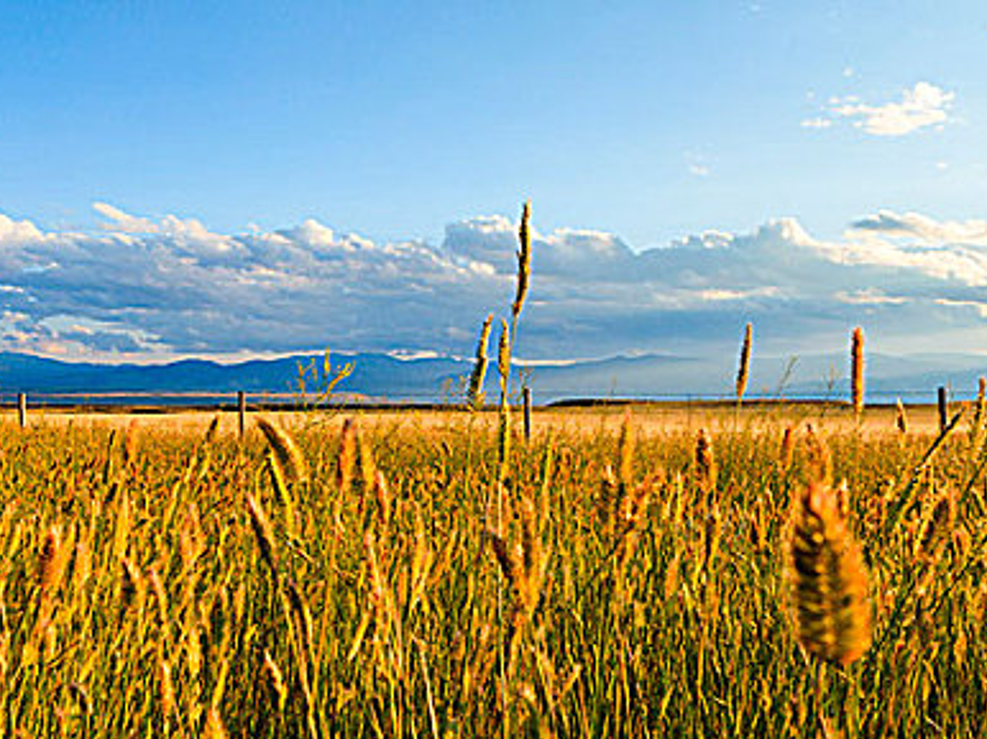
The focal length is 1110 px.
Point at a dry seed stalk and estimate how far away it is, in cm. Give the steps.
Location: (827, 581)
Opposite edges: (814, 484), (839, 663)
Size in pixels = sqrt((839 - 814)**2 + (663 - 484)**2) = 181 px
Real size ~ 4.7 cm
Distance = focal length * real size / size in pixels = 1110 * 4.7 / 181 = 28.8 cm
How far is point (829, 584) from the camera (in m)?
0.289
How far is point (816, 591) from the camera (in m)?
0.290
